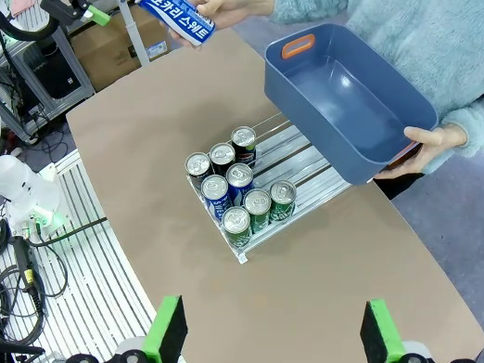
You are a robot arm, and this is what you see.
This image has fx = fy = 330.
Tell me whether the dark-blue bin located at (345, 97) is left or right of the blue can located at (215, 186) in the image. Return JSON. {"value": "right"}
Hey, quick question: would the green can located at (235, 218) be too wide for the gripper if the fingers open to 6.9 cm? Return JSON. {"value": false}
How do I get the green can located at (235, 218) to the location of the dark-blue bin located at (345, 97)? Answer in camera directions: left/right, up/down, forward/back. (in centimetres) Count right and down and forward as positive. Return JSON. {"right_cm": 20.8, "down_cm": -23.2, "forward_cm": 0.2}
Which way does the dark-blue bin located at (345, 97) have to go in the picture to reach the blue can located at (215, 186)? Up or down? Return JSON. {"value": "down"}
